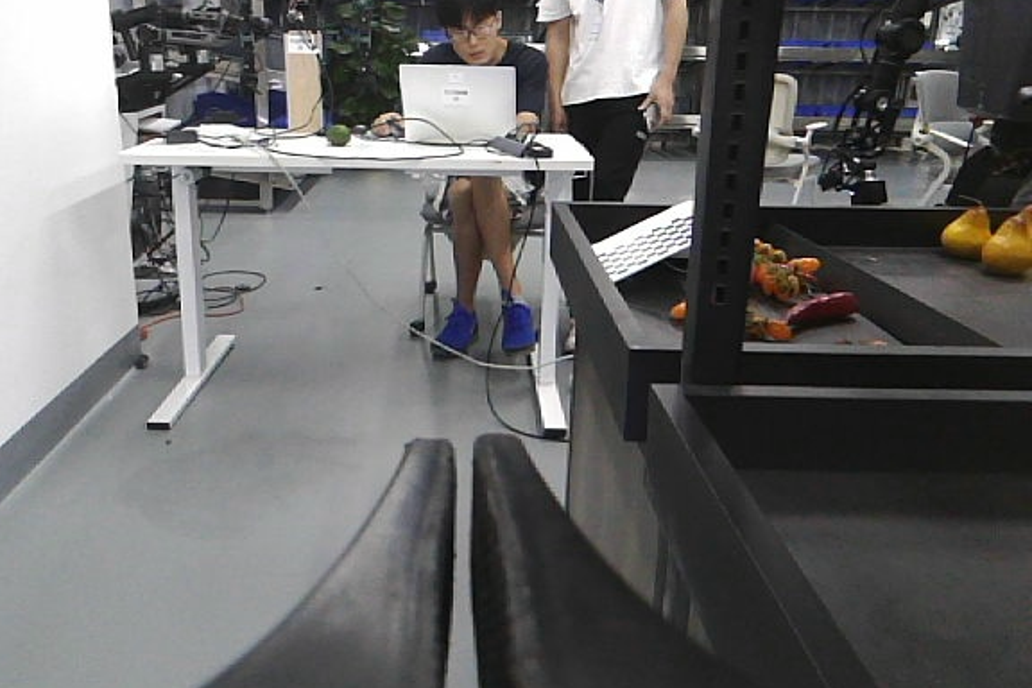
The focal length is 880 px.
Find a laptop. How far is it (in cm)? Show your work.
Location: (452, 103)
Edges: (402, 103), (515, 103)
Size in the image = 515 - 402 = 113 px
Physical size: about 31.8 cm
Distance = focal length * physical size / size in the image = 880 * 31.8 / 113 = 247.6 cm
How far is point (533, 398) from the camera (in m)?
2.66
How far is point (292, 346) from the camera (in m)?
3.06
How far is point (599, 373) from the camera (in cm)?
106.7
